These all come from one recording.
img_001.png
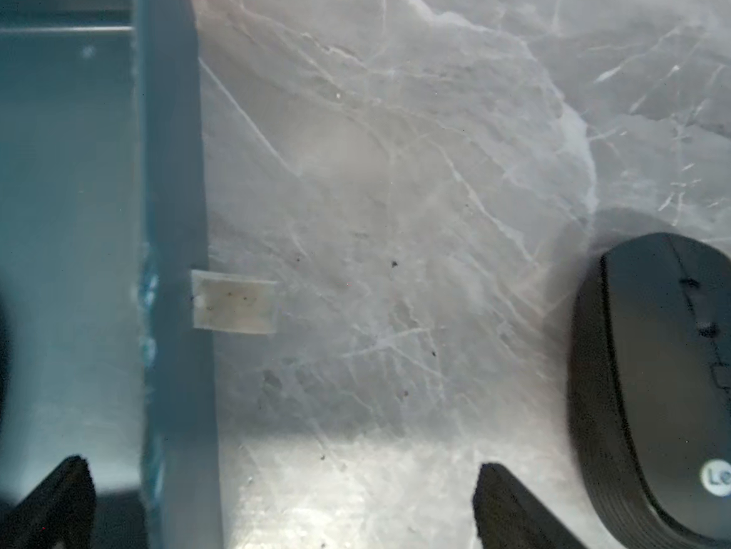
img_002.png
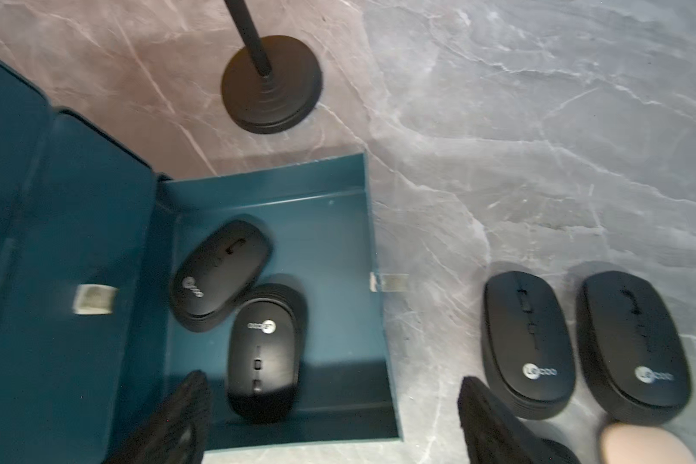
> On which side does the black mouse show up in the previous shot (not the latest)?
Right.
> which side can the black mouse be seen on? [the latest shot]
Right.
